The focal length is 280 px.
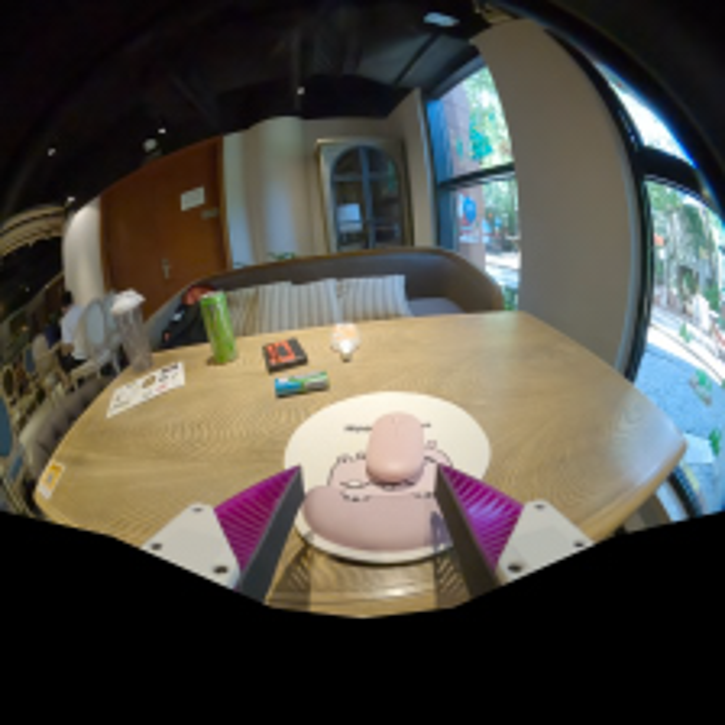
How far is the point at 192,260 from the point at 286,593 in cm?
341.8

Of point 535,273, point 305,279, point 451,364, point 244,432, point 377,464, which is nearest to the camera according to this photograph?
point 377,464

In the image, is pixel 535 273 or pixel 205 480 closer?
pixel 205 480

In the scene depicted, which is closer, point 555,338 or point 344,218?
point 555,338

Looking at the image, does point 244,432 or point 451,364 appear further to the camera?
point 451,364

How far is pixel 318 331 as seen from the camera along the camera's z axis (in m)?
0.673

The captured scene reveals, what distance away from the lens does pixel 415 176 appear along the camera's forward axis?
2211 mm

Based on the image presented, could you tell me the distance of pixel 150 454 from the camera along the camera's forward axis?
0.300 m

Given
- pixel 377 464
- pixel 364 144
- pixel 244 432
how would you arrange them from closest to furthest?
pixel 377 464, pixel 244 432, pixel 364 144

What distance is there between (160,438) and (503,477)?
1.506 ft

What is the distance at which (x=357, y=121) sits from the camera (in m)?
2.363

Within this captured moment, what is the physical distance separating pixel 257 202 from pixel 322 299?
2.038 m

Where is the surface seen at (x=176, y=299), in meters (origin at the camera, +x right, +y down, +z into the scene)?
(-1.146, -0.383, 1.433)

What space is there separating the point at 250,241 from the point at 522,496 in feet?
10.332

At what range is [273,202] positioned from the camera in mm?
2552

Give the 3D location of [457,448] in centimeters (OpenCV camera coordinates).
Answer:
(10.4, 9.5, 28.8)

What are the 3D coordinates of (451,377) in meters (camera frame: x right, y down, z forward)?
(0.140, 0.024, 0.433)

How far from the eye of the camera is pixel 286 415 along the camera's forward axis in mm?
378

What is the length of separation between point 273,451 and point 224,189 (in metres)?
3.175

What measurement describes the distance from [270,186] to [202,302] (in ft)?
8.913

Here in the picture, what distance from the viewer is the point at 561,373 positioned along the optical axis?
403 millimetres

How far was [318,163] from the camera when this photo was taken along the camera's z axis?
226.4 centimetres

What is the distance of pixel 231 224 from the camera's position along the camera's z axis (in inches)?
100.55
